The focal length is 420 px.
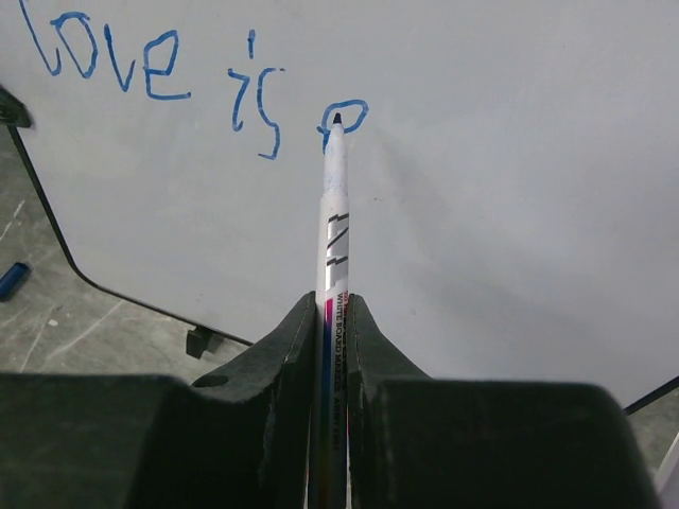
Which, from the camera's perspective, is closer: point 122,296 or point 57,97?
point 57,97

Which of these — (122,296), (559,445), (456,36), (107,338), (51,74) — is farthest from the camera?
(107,338)

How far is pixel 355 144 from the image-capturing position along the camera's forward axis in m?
0.20

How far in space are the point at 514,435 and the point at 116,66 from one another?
24.1cm

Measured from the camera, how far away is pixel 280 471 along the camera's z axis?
71 mm

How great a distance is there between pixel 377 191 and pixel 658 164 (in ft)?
0.40

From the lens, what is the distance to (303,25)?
0.17 m

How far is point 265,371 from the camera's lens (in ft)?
0.27

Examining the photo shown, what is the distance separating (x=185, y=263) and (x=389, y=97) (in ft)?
0.63

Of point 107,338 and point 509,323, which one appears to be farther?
point 107,338

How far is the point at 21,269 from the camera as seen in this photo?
36.5 cm

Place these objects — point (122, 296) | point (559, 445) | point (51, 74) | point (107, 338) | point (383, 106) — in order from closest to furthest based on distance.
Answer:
point (559, 445) → point (383, 106) → point (51, 74) → point (122, 296) → point (107, 338)

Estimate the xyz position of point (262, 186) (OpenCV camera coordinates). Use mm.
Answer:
(-48, -37, 231)

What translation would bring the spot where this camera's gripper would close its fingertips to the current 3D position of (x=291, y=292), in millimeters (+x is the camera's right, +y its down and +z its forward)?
(-34, 9, 137)

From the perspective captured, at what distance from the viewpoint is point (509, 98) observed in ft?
0.55

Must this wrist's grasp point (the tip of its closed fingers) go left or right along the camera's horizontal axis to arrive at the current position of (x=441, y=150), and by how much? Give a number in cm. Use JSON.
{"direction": "right", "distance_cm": 4.8}

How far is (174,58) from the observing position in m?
0.19

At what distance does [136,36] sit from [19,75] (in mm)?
86

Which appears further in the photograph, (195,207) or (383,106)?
(195,207)

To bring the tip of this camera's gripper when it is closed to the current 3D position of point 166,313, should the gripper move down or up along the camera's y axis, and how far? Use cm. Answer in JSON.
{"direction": "down", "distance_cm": 3.2}

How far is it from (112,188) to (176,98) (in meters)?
0.09

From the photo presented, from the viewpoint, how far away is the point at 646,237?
0.19m

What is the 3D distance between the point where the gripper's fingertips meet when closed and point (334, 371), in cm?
3.9

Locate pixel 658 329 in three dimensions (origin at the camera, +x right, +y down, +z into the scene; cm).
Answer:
(17.2, 4.2, 22.6)

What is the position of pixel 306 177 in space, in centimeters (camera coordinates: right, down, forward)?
(-2.2, -4.0, 22.0)

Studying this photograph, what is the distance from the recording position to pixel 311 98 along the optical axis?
18.9 cm
